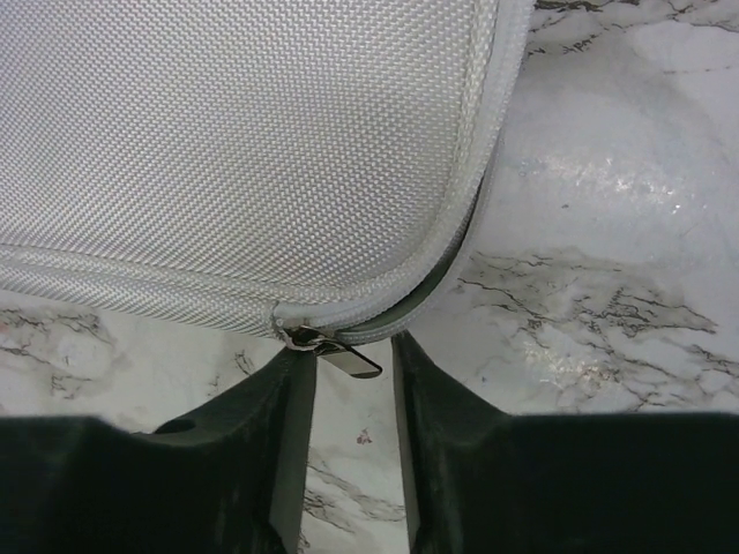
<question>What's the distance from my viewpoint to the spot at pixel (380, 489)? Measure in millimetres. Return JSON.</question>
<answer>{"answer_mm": 220}</answer>
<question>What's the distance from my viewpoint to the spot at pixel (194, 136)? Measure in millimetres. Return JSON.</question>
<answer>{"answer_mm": 107}</answer>
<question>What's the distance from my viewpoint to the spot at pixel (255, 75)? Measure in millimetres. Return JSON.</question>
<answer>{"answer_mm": 101}</answer>
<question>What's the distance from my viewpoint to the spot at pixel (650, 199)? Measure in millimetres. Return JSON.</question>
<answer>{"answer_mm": 171}</answer>
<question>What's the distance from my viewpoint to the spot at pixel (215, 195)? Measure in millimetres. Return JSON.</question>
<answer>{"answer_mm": 109}</answer>
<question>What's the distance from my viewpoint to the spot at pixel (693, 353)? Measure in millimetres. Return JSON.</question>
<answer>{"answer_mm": 177}</answer>
